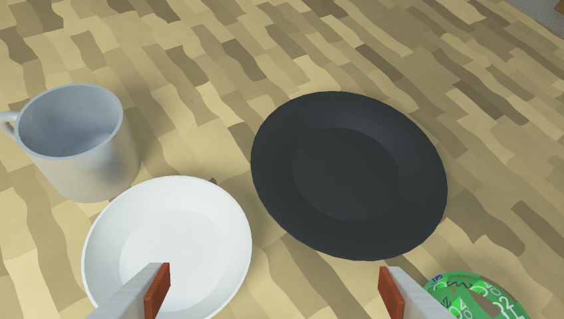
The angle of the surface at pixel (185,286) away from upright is 90°.
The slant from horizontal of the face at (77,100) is 90°.
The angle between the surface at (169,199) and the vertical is 41°.
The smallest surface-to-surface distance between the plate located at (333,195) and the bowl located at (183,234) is 2.9 centimetres.
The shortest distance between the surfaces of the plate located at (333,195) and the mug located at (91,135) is 11.3 centimetres.
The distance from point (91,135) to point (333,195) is 26.5 centimetres.
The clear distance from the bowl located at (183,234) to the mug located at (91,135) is 2.3 centimetres.
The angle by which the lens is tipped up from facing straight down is 34°.
